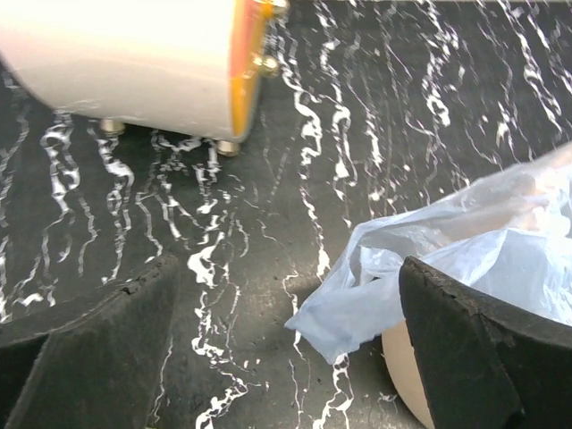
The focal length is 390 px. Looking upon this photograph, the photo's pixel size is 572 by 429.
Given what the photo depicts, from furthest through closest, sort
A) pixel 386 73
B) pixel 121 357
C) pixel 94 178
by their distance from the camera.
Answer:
pixel 386 73 → pixel 94 178 → pixel 121 357

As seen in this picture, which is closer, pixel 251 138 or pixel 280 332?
pixel 280 332

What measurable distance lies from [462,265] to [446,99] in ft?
1.385

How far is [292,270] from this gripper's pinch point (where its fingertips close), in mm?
258

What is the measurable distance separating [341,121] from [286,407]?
12.53 inches

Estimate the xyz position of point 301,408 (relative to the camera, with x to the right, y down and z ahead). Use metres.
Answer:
(0.015, 0.185, 0.364)

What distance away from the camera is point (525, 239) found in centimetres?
13.3

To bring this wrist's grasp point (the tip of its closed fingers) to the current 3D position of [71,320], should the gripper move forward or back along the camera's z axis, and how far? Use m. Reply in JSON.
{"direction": "back", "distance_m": 0.065}

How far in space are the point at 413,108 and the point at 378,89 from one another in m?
0.050

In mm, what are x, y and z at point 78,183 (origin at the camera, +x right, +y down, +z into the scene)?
(-217, -32, 407)

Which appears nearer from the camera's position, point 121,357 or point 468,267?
point 121,357

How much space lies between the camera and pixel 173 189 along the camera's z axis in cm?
41.7

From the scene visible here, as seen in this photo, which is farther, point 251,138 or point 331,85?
point 331,85

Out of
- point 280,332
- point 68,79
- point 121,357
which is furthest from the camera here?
point 280,332

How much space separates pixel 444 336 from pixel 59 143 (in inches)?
17.32

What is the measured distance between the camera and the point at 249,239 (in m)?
0.410

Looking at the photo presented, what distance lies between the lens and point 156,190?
414mm

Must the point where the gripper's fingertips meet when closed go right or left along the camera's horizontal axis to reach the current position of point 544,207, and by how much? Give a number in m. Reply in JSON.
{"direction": "right", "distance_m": 0.120}

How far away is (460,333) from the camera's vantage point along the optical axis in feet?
0.307

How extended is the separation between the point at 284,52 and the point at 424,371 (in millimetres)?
450

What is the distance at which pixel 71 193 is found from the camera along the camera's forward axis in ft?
1.323

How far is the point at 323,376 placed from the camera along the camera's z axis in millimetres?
376

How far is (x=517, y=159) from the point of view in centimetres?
47.7

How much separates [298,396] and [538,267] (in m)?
0.290

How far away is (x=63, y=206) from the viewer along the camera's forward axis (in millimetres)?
399

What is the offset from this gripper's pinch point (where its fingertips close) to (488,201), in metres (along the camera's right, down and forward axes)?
(0.104, -0.026, 0.049)

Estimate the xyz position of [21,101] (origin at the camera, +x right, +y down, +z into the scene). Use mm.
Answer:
(-291, -124, 428)
